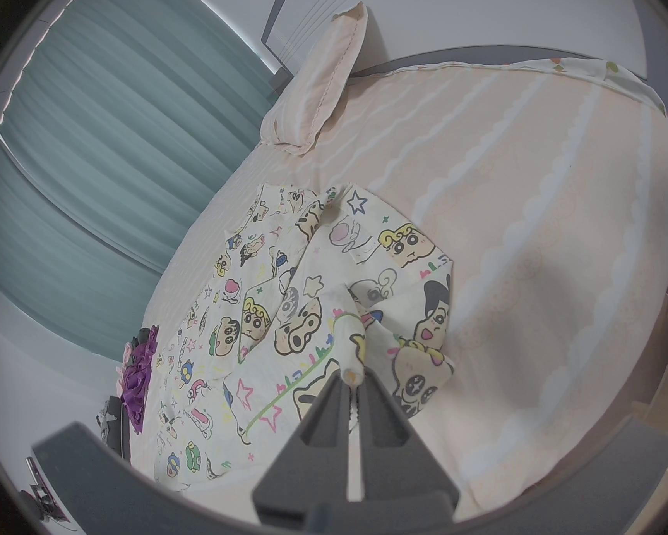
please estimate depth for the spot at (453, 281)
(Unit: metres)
0.121 m.
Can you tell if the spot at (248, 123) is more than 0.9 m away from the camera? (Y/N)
Y.
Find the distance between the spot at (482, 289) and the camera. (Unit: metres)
0.107 m.
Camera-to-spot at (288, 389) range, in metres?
0.111 m.
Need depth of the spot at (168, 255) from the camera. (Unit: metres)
1.385 m.
